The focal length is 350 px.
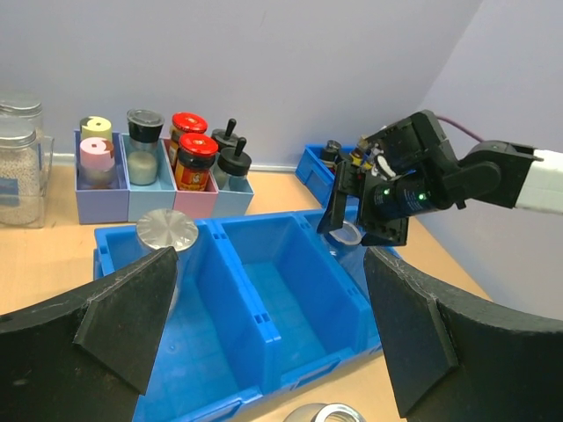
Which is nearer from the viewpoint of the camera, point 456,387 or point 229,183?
point 456,387

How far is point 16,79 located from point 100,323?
631 millimetres

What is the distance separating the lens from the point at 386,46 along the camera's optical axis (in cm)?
78.0

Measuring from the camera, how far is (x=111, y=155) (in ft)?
1.747

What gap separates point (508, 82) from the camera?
2.527 ft

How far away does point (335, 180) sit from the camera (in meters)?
0.506

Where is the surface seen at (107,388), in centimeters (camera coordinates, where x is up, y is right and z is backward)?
(-4.7, -4.8, -9.3)

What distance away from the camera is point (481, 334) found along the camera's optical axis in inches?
2.53

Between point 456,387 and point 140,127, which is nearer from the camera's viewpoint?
point 456,387

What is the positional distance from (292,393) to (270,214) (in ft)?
0.849

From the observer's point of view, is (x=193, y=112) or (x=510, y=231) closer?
(x=193, y=112)

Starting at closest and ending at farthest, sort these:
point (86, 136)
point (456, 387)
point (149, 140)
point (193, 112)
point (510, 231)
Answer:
point (456, 387), point (86, 136), point (149, 140), point (193, 112), point (510, 231)

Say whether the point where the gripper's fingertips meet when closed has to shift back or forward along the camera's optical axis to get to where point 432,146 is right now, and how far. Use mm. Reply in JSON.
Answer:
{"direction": "forward", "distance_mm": 244}

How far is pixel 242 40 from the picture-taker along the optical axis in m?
0.640

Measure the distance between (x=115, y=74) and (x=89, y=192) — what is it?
0.227 meters

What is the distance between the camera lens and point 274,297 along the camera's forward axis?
0.568 meters

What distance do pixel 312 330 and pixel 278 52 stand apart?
53.0 cm

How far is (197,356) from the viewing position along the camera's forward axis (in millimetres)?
451

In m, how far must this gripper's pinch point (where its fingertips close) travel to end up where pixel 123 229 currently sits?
0.336

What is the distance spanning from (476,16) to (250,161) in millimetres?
669

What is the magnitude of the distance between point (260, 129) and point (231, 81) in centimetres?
13.8

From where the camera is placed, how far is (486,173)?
36.0 cm

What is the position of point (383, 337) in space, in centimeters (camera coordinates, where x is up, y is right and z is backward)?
(-4.5, 3.7, -12.7)

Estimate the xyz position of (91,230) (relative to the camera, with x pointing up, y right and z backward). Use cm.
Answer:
(-2.3, -30.5, -54.0)

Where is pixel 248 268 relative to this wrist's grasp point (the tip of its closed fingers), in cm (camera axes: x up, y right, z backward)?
(-7.4, -5.5, -44.3)

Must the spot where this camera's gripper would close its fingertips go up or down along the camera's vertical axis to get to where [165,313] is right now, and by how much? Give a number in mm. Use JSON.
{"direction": "down", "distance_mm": 23}

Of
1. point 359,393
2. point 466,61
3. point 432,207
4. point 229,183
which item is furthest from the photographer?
point 466,61
